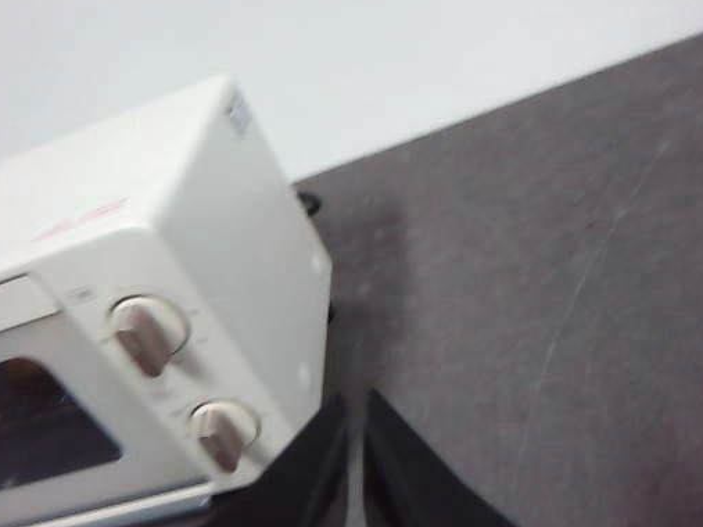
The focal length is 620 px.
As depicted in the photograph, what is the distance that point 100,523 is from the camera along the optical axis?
38.4 cm

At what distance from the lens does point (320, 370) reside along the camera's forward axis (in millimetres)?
403

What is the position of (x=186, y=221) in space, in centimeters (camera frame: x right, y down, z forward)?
(-7.6, -2.0, 28.9)

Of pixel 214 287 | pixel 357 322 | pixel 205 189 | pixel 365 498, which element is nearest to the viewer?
pixel 365 498

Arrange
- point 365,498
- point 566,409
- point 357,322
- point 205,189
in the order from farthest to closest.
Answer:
point 357,322, point 566,409, point 205,189, point 365,498

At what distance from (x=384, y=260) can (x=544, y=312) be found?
0.17 metres

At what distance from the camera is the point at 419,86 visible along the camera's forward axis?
0.70 metres

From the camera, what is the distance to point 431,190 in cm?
61.3

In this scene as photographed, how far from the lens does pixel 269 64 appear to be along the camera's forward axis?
2.249ft

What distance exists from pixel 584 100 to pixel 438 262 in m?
0.27

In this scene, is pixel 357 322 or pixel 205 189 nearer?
pixel 205 189

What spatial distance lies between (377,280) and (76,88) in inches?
16.96

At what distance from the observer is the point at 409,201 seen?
61.3 centimetres

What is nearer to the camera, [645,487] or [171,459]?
[645,487]

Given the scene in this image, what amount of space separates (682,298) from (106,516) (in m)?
0.37

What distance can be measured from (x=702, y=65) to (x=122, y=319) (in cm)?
58.6

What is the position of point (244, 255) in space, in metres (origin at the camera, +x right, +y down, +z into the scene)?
(-0.058, -0.004, 0.340)

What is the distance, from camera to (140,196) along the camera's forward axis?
0.936 ft

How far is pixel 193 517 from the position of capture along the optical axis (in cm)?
39.3

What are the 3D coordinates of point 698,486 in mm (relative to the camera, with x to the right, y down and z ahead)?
(161, 104, 293)

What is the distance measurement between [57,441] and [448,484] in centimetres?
33.6

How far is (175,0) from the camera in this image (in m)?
0.65

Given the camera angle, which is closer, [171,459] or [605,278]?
[171,459]
